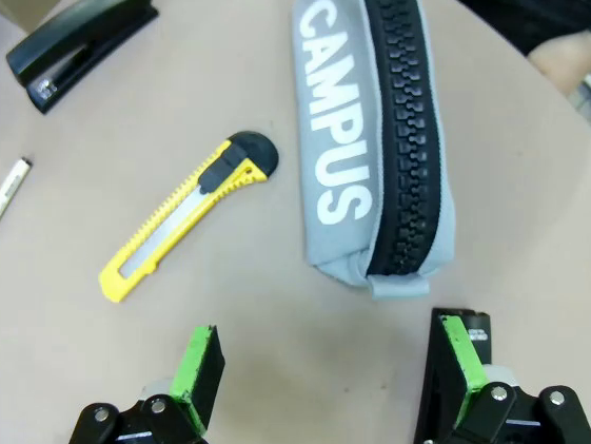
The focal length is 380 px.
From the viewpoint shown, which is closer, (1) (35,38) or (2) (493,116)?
(1) (35,38)

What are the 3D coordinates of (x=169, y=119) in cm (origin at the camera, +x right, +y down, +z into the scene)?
(-8.7, -7.1, 24.9)

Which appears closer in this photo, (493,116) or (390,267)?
(390,267)

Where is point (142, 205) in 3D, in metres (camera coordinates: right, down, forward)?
(-0.101, -0.012, 0.240)

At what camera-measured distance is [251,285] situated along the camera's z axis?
0.240 meters

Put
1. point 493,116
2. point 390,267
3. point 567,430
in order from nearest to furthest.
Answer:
point 567,430 → point 390,267 → point 493,116

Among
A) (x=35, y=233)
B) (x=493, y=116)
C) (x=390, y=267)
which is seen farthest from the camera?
(x=493, y=116)

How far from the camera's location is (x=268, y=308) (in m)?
0.239

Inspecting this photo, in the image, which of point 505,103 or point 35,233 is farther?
point 505,103

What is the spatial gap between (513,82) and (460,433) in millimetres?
308

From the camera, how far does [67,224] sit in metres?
0.234

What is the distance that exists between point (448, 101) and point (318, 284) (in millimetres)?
170

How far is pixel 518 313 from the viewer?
10.03 inches

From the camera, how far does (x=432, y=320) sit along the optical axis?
24.8cm

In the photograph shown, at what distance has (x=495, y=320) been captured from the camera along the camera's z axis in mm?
253

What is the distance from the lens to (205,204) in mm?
235

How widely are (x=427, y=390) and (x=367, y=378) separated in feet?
0.152

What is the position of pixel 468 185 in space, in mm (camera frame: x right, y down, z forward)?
(127, -28, 263)

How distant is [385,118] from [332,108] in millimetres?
66

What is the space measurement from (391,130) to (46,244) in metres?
0.234

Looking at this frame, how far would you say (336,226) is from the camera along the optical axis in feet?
0.716

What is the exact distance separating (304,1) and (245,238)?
0.173m

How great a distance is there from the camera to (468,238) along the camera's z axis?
258 millimetres
